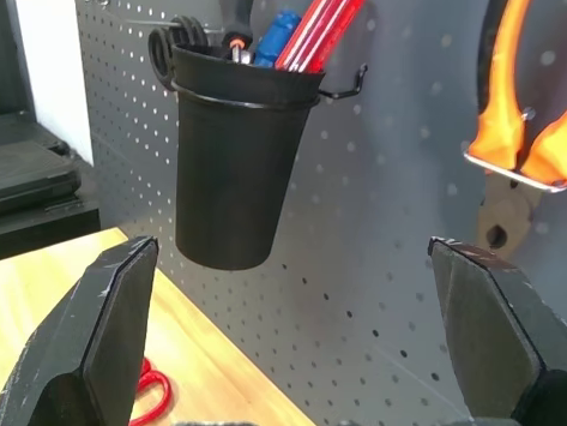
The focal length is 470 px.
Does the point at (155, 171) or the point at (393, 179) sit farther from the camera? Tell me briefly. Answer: The point at (155, 171), it's more distant.
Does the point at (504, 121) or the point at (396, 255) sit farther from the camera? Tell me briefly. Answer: The point at (396, 255), it's more distant.
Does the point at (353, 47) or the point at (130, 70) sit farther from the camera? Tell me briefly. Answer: The point at (130, 70), it's more distant.
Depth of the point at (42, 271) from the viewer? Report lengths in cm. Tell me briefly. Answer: Looks like 57.5cm.
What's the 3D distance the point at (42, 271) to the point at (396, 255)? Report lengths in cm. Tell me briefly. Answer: ~46.8cm
